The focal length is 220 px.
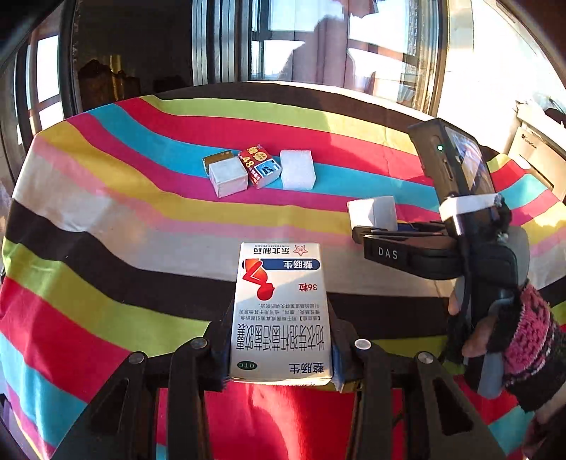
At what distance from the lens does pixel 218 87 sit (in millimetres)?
321

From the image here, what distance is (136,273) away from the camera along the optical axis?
18.8cm

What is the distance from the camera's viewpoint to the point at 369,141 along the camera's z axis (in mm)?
339

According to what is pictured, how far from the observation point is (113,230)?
0.611ft

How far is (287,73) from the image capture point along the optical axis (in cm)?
49.5

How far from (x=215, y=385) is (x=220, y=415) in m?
0.077

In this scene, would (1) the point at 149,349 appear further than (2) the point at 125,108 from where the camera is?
No

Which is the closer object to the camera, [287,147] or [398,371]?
[398,371]

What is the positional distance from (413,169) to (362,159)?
0.357 feet

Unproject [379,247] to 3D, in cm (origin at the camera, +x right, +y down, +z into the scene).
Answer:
(6.9, 0.2, 14.1)

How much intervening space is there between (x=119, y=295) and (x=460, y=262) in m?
0.273

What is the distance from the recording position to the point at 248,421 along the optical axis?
0.339 feet

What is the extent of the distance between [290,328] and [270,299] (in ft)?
0.051

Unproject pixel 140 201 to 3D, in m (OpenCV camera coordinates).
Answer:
(-0.177, -0.054, 0.233)

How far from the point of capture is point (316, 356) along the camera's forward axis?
79 millimetres

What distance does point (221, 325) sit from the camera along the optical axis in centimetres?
8.7

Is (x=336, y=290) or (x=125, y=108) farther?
(x=125, y=108)

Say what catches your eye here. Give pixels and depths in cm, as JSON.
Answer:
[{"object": "medicine box", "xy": [281, 313], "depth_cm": 8.9}]
